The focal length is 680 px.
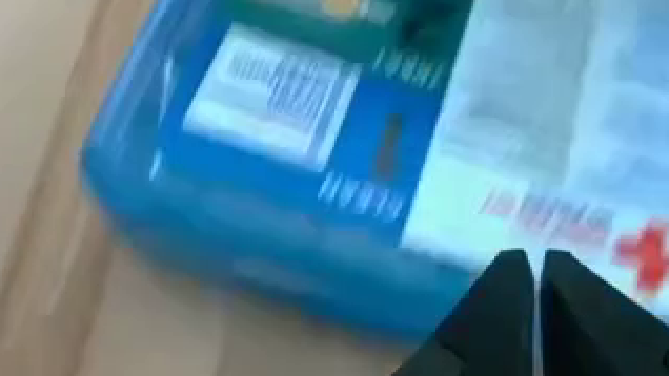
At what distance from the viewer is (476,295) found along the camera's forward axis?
8.6 cm

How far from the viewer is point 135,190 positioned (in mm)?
170

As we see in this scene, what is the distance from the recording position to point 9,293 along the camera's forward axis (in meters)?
0.207

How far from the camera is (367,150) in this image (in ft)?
0.557

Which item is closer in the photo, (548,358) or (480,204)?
(548,358)

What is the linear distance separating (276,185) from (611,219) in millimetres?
83

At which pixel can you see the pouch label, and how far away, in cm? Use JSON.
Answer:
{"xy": [491, 53], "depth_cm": 17.8}

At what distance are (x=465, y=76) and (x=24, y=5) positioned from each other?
15.4 cm

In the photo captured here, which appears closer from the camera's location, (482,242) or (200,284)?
(482,242)

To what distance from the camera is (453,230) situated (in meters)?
0.163

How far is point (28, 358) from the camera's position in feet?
0.655

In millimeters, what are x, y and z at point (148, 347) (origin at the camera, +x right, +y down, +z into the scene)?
(-49, 44, 202)

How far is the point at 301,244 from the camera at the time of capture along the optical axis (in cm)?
16.6

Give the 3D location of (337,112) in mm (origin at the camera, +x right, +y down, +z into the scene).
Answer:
(2, -19, 173)

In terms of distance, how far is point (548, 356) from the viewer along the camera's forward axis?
3.54 inches

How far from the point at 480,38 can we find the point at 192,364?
11.9 centimetres

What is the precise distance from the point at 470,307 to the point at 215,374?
132 mm

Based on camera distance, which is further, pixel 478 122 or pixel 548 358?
pixel 478 122
